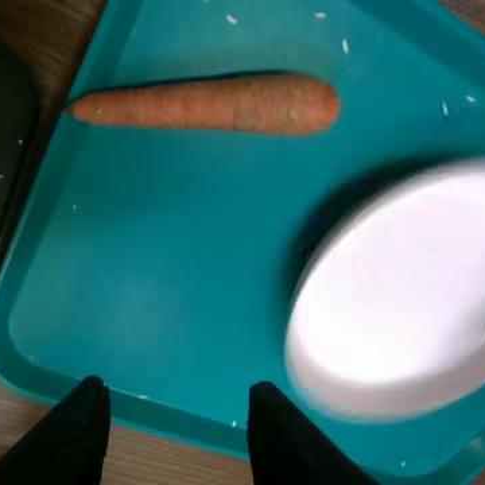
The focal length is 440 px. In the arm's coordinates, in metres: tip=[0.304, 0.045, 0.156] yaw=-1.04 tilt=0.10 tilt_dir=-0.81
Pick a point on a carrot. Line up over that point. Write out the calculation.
Carrot: pixel (270, 103)
Going straight down, the gripper lands at: (150, 182)
Gap right in the picture ≈ 0.055 m
Gap up in the picture ≈ 0.046 m
Picture right, in the arm's axes = (cos(yaw), sin(yaw)) = (cos(-1.04), sin(-1.04)) = (0.506, -0.862)
Picture up, in the arm's axes = (-sin(yaw), cos(yaw)) = (0.862, 0.506)
Move = gap right × picture right + gap up × picture up = 0.055 × (0.506, -0.862) + 0.046 × (0.862, 0.506) = (0.067, -0.024) m
Goal = tip + move = (0.304, 0.045) + (0.067, -0.024) = (0.371, 0.021) m
Length of the move = √(0.067² + (-0.024)²) = 0.071 m
Lined up before moving (within 0.02 m)? 0.071 ≥ 0.02, so no
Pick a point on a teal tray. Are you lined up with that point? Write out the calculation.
Teal tray: pixel (142, 295)
Going straight down, the gripper lands at: (150, 182)
Gap right in the picture ≈ -0.006 m
Gap up in the picture ≈ -0.073 m
Picture right, in the arm's axes = (cos(yaw), sin(yaw)) = (cos(-1.04), sin(-1.04)) = (0.506, -0.862)
Picture up, in the arm's axes = (-sin(yaw), cos(yaw)) = (0.862, 0.506)
Move = gap right × picture right + gap up × picture up = -0.006 × (0.506, -0.862) + (-0.073) × (0.862, 0.506) = (-0.066, -0.032) m
Goal = tip + move = (0.304, 0.045) + (-0.066, -0.032) = (0.238, 0.013) m
Length of the move = √((-0.066)² + (-0.032)²) = 0.073 m
Lined up (within 0.02 m)? 0.073 ≥ 0.02, so no
